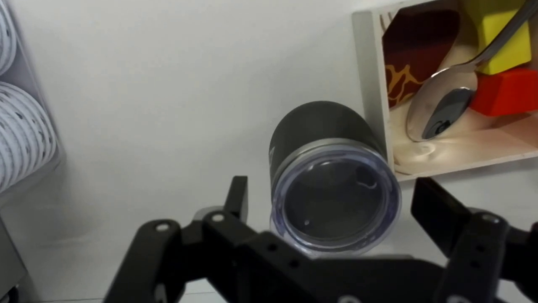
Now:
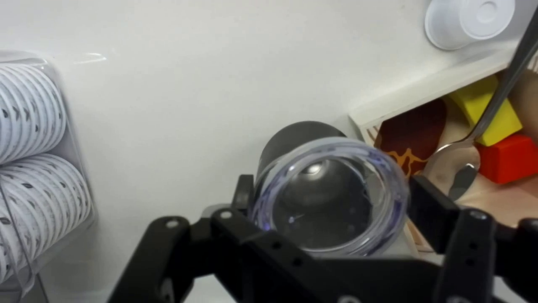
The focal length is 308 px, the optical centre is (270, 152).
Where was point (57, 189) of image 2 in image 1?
[12, 119]
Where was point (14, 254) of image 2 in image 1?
out of view
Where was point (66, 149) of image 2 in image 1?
[19, 75]
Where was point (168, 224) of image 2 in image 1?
on the gripper
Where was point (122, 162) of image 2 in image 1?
[89, 93]
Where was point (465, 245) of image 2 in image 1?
on the gripper
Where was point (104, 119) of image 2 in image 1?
[64, 39]
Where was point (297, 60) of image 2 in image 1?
out of view
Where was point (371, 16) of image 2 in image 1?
out of view
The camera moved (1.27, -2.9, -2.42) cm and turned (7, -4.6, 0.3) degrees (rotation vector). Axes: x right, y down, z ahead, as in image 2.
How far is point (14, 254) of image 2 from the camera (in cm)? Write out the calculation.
Match in image 1: out of view, so can't triangulate
Depth ≈ 25.1 cm
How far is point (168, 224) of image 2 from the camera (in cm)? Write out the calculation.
Match in image 1: it moves with the camera, so can't triangulate
Depth ≈ 10.8 cm
